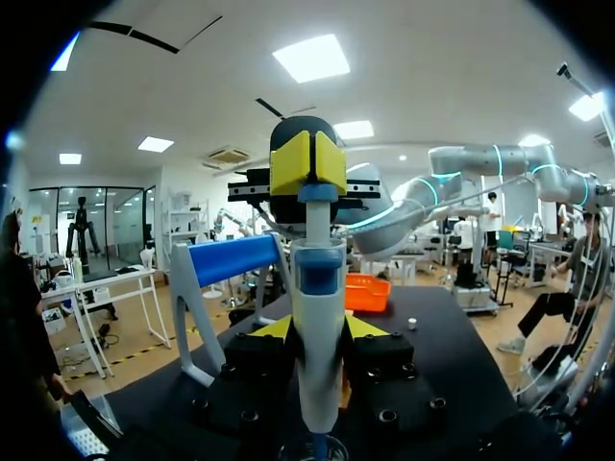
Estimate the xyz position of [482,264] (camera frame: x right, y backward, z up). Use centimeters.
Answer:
(254.9, -236.8, -37.4)

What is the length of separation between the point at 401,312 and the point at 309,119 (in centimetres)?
62.4

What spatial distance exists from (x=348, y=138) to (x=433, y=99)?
1.892m

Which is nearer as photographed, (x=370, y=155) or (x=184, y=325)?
(x=184, y=325)

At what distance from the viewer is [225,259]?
336mm

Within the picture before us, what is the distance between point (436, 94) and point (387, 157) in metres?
2.479

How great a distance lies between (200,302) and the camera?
0.255 m

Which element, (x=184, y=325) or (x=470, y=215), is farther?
(x=470, y=215)

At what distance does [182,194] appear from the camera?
12.642 ft

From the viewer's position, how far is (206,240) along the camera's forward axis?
2849mm

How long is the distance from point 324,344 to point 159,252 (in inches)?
201.94

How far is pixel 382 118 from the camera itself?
2608 mm

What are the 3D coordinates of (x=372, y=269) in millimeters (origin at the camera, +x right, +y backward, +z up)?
(867, -3117, -459)

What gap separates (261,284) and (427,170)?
5.605 metres

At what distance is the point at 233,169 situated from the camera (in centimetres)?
472.2

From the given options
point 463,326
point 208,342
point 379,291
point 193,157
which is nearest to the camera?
point 208,342

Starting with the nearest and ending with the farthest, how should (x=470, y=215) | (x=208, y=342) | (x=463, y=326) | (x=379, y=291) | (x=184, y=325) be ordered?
(x=208, y=342) → (x=184, y=325) → (x=463, y=326) → (x=379, y=291) → (x=470, y=215)

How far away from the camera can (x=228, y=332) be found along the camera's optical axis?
494 millimetres

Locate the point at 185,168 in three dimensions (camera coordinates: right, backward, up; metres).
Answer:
(-3.305, -4.135, 1.810)

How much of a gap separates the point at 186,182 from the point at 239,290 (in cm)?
323.5

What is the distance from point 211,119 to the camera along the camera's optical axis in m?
2.269

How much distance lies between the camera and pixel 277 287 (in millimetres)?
1491

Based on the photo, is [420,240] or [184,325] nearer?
[184,325]
